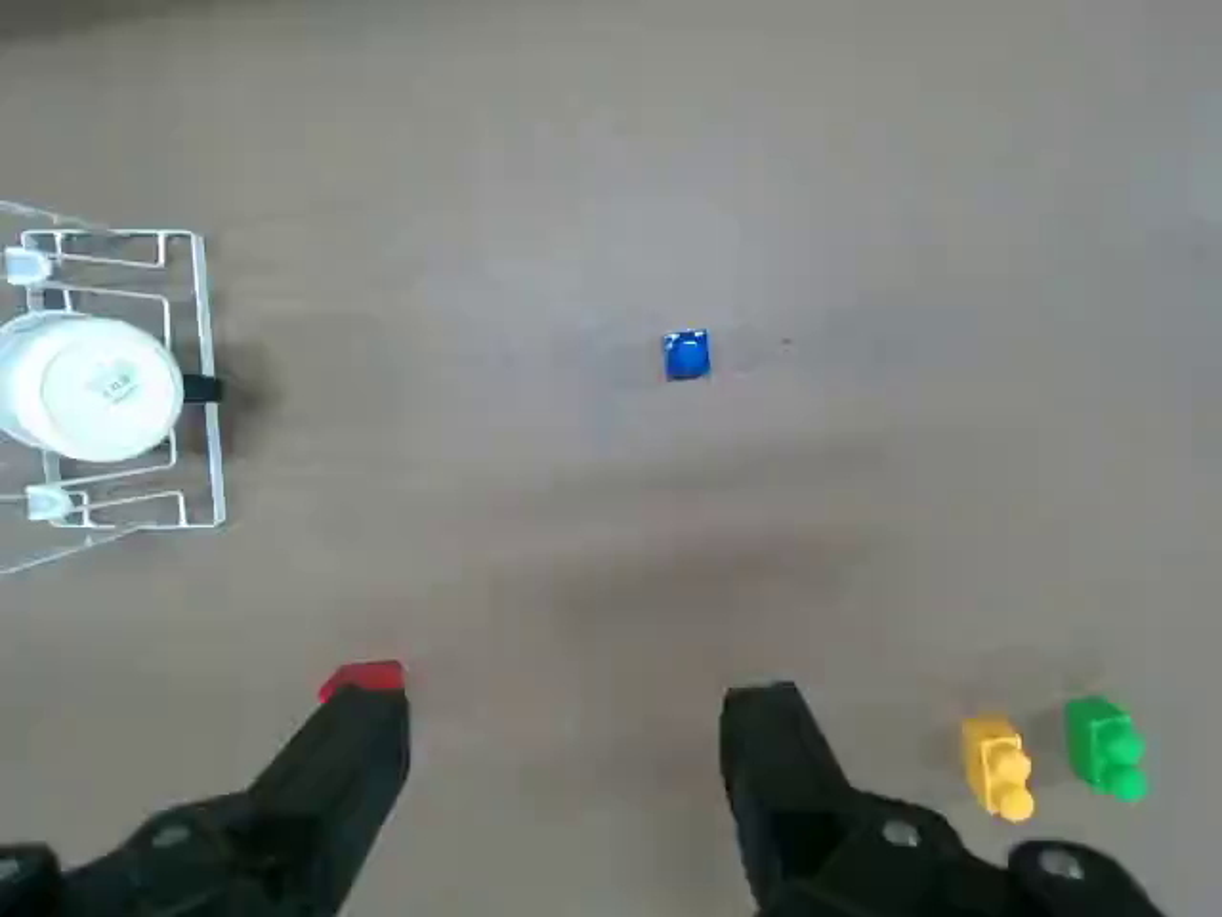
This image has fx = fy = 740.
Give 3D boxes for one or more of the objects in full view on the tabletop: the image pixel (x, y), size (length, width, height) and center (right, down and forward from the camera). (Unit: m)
1. yellow toy brick: [997, 768], [0.060, 0.036, 0.052], [0.305, 0.245, 0.580] m

